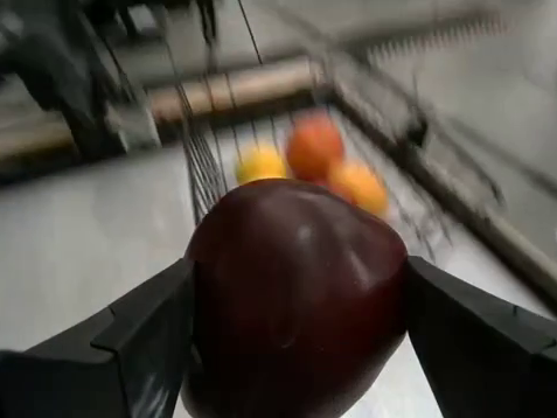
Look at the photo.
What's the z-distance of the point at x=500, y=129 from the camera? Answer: 169.0 cm
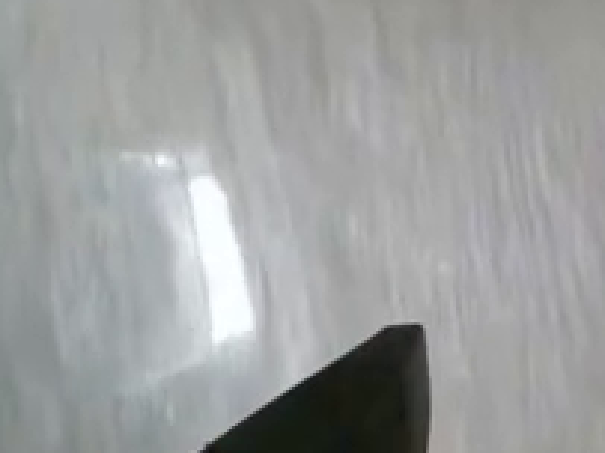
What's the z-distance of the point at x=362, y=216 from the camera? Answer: 30.3 cm
